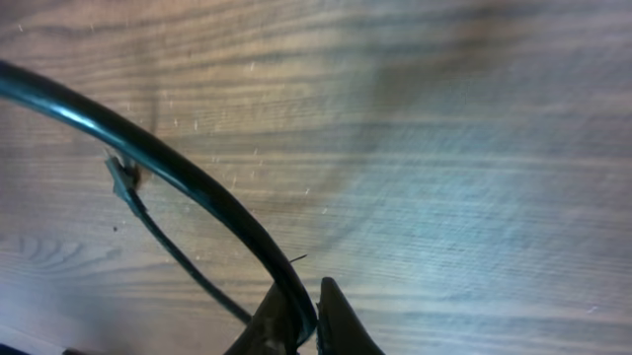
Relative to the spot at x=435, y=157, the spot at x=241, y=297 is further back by 9.6 centimeters.
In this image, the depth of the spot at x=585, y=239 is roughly 12.3 centimeters.
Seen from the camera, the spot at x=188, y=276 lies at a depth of 23.8 centimeters.
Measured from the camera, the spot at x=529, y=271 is 13.8 centimeters away.
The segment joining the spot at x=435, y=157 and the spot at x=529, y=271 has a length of 6.7 centimeters.
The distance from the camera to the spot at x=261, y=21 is 12.9 centimeters.
